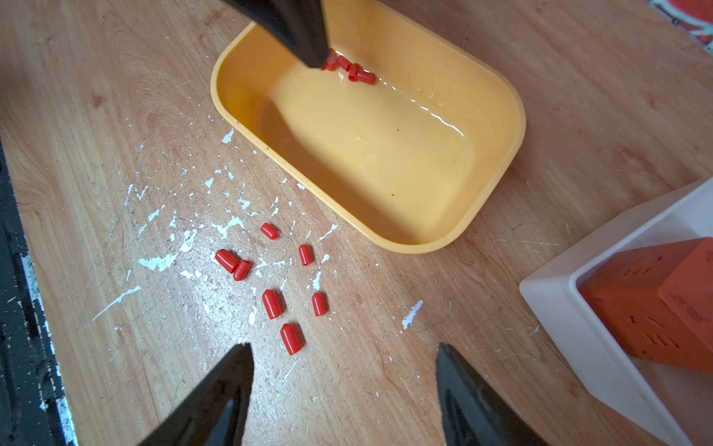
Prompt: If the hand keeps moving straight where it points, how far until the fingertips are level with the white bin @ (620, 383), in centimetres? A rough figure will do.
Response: 4

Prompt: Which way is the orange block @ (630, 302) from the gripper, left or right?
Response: right

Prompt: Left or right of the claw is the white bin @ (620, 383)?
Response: right

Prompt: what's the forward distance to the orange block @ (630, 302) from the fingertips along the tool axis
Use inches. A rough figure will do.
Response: 3

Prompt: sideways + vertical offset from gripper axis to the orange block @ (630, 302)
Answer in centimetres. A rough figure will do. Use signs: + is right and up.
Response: (20, -4)

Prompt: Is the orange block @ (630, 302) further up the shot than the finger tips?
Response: yes

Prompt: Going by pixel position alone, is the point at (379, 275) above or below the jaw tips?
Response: above

